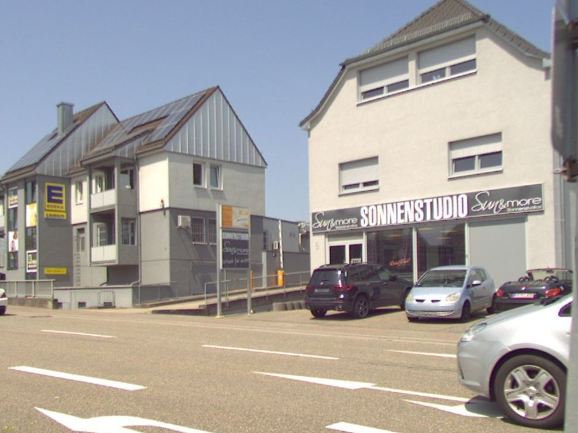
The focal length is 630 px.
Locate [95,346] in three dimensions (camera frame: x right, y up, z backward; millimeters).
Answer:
(-3858, -2493, -12078)

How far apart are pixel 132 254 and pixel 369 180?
15.8 meters

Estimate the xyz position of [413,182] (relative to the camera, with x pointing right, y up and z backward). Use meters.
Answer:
(4.53, 1.18, -23.94)

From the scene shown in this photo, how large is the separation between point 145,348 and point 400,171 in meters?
15.1

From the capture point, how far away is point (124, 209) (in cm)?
3501

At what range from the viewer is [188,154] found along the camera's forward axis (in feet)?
116

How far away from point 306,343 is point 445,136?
1319cm

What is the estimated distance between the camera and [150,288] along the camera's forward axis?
106 ft

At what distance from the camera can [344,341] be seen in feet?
41.8

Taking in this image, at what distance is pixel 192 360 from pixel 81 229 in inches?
1287

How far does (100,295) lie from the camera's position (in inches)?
1280

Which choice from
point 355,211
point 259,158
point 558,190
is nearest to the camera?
point 558,190

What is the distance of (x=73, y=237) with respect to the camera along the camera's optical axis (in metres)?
40.6

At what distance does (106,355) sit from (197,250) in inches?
975

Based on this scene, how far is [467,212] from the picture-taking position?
2244 cm

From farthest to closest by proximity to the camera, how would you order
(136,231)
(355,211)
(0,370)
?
1. (136,231)
2. (355,211)
3. (0,370)

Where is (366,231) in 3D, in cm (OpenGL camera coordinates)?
(302, -63, -2527)

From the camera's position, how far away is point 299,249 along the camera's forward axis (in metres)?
50.7

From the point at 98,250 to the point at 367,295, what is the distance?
69.4ft

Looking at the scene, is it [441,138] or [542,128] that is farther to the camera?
[441,138]

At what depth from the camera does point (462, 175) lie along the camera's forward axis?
22.8 m

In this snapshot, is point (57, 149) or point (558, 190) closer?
point (558, 190)

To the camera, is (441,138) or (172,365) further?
(441,138)
